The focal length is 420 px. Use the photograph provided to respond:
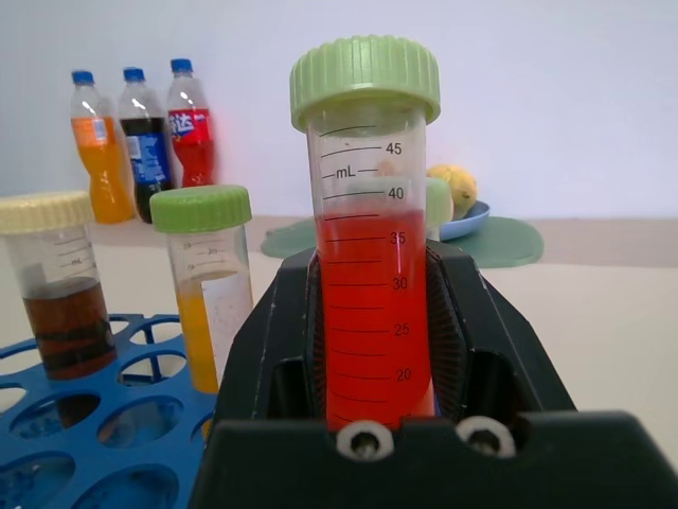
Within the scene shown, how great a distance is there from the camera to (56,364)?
17.4cm

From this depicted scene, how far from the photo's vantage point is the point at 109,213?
0.711 m

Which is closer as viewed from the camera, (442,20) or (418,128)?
(418,128)

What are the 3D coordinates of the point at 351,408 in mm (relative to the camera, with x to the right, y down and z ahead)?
(4, 35, 93)

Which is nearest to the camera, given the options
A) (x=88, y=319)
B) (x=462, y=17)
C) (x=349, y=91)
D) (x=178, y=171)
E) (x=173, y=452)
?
(x=349, y=91)

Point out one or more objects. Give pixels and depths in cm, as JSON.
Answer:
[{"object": "red tube", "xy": [369, 265], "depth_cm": 8.5}]

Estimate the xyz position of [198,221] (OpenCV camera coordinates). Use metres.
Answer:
(-0.045, -0.011, 0.140)

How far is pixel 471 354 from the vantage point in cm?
6.4

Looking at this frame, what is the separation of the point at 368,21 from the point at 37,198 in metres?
0.523

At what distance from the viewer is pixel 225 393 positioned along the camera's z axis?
0.206ft

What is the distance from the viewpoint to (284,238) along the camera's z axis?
583 mm

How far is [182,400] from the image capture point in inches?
6.12

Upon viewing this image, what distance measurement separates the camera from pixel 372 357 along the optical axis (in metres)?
0.089

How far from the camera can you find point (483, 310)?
0.071 m

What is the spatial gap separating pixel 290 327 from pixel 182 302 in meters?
0.094

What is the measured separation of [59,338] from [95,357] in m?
0.017

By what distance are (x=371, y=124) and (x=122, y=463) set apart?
121 millimetres

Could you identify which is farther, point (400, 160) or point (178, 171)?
point (178, 171)
